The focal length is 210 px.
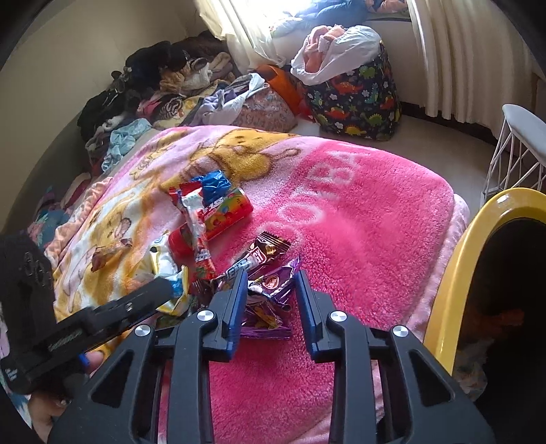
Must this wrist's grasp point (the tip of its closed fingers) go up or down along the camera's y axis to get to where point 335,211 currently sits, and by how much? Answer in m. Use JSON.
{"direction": "up", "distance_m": 0.048}

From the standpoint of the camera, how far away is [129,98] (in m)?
1.08

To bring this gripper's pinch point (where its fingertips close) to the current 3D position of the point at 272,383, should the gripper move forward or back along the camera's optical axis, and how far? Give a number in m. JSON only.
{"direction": "back", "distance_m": 0.019}

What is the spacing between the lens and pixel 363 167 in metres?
0.20

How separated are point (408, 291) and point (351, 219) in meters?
0.08

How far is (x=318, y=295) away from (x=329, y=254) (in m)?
0.07

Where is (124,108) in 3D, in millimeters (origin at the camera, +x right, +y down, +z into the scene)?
(-1117, -875, 1104)

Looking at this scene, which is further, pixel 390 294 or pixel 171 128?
pixel 171 128

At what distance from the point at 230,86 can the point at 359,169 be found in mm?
1405

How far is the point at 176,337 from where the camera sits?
64 mm

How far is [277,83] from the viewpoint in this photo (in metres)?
1.21

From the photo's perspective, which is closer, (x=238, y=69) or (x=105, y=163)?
(x=105, y=163)

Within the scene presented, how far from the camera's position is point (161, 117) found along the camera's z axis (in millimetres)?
1257

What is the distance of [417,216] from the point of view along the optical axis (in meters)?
0.15

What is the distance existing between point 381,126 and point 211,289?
1098mm

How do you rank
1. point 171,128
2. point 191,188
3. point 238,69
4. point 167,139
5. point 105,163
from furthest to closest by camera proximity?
point 238,69 → point 105,163 → point 171,128 → point 167,139 → point 191,188

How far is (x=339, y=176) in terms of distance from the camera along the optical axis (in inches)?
7.92

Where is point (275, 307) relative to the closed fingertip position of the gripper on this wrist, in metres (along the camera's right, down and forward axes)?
(0.002, 0.021, 0.008)

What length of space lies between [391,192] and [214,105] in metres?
1.27

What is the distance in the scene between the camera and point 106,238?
323mm

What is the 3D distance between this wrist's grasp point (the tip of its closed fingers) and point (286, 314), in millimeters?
28

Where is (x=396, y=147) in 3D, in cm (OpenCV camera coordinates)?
(64.1, -39.5, 89.2)

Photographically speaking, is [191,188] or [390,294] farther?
[191,188]

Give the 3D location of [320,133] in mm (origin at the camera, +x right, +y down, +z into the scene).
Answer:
(302, -561, 1179)

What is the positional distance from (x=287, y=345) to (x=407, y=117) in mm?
1414

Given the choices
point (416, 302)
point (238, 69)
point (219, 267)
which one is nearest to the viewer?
point (416, 302)

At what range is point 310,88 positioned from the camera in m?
0.91
